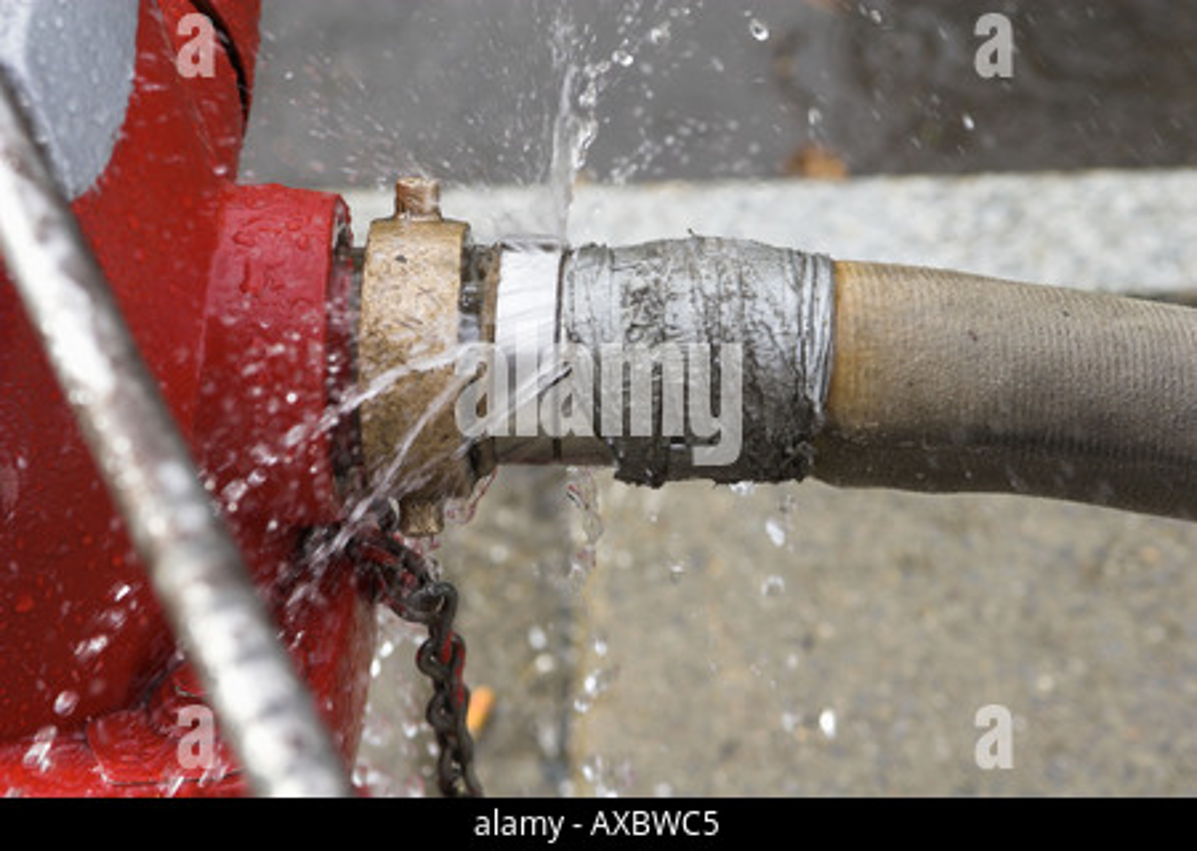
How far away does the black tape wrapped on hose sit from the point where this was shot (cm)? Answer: 59.6 centimetres
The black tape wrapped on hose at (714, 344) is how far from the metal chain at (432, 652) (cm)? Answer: 13.4 centimetres
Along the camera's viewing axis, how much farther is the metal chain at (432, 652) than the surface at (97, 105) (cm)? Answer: 10.2 centimetres
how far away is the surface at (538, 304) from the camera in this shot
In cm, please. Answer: 60.0 centimetres
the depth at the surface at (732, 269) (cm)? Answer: 60.3 centimetres
